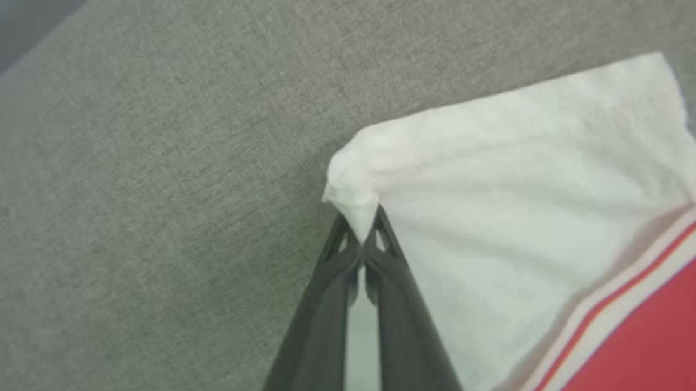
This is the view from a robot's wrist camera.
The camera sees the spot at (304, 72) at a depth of 10.4cm.
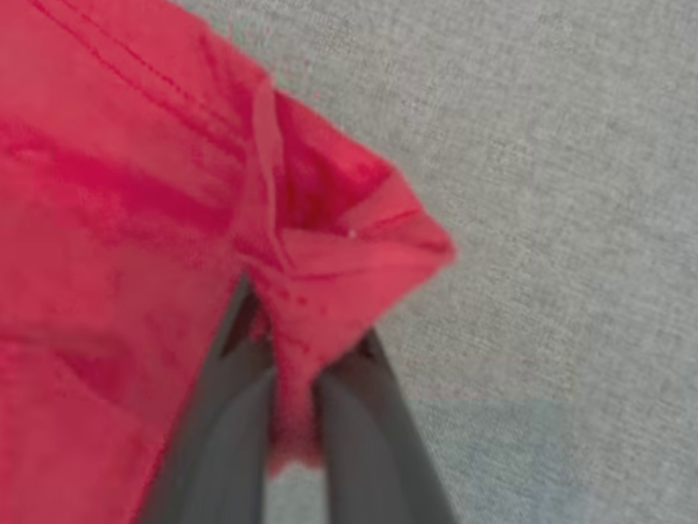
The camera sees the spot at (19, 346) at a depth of 16.7cm.
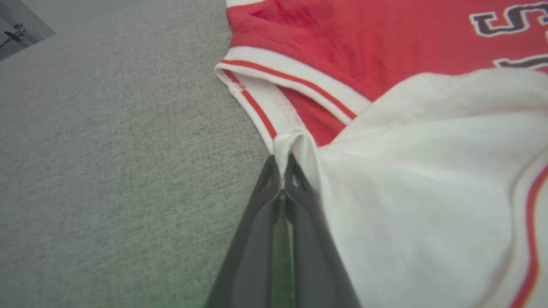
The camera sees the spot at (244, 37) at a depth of 12.0cm.
